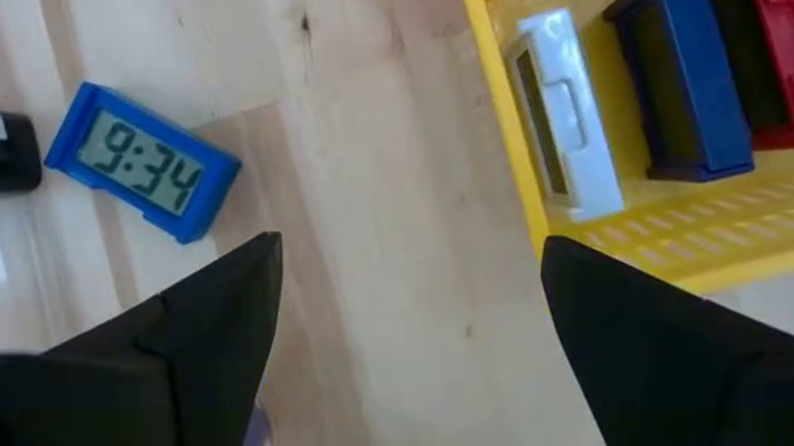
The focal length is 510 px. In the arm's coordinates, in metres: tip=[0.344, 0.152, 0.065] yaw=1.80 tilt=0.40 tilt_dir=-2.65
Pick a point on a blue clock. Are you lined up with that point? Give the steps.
Blue clock: at (142, 182)
Going straight down, the gripper lands at: (420, 226)
Gap right in the picture ~ -0.100 m
Gap up in the picture ~ 0.015 m
Picture right, in the arm's axes = (cos(yaw), sin(yaw)) = (cos(1.80), sin(1.80)) = (-0.227, 0.974)
Picture up, in the arm's axes = (-sin(yaw), cos(yaw)) = (-0.974, -0.227)
Move = gap right * picture right + gap up * picture up = -0.100 * (-0.227, 0.974) + 0.015 * (-0.974, -0.227) = (0.008, -0.101) m
Target = tip + move = (0.344, 0.152) + (0.008, -0.101) = (0.352, 0.051) m
Length of the move = sqrt(0.008**2 + (-0.101)**2) = 0.101 m
Lined up (within 0.02 m)? 0.101 >= 0.02, so no
